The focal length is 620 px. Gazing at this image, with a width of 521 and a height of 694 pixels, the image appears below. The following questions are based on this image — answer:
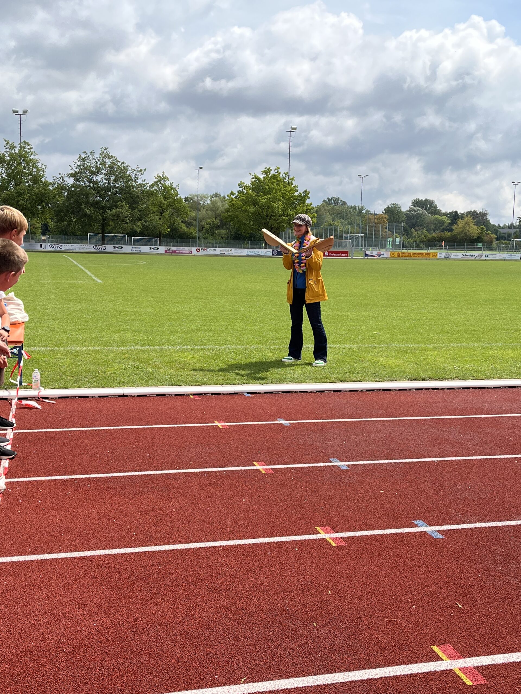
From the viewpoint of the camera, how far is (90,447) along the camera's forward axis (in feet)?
18.7

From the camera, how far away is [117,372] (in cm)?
878

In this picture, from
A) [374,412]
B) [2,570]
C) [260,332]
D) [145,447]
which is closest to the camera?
[2,570]

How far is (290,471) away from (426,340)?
7681 millimetres

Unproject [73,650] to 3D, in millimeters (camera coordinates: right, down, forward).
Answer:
(-885, 1435, 2914)

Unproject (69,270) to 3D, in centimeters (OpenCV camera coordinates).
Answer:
(-1003, -403, 3241)

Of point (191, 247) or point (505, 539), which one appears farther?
point (191, 247)

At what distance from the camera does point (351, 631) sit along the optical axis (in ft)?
10.2

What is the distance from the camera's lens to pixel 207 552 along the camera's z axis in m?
3.87

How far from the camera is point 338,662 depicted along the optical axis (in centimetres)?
288

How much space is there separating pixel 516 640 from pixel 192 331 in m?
10.1

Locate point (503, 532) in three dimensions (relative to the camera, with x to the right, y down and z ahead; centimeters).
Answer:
(168, 128, 428)

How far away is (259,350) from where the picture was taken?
424 inches

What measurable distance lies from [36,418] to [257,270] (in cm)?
3304

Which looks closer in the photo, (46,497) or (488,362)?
(46,497)

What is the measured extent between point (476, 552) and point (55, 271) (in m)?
29.9

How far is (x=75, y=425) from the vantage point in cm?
634

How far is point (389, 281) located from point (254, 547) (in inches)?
1106

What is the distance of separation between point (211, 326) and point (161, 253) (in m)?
63.9

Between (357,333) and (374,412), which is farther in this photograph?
(357,333)

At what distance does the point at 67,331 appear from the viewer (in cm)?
1227

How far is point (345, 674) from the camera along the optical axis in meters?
2.80

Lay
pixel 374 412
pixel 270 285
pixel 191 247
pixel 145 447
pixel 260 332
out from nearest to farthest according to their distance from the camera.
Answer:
pixel 145 447, pixel 374 412, pixel 260 332, pixel 270 285, pixel 191 247
